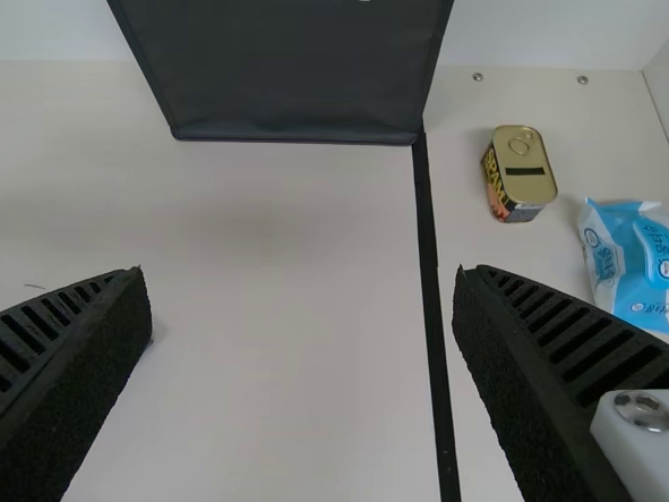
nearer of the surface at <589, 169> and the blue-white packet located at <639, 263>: the blue-white packet located at <639, 263>
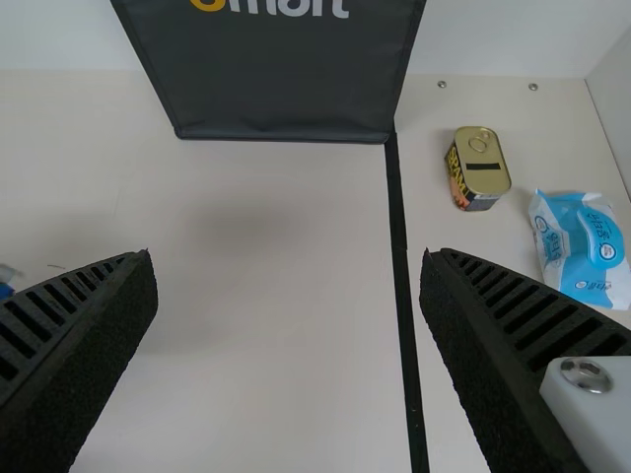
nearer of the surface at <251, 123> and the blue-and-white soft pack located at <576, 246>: the blue-and-white soft pack located at <576, 246>
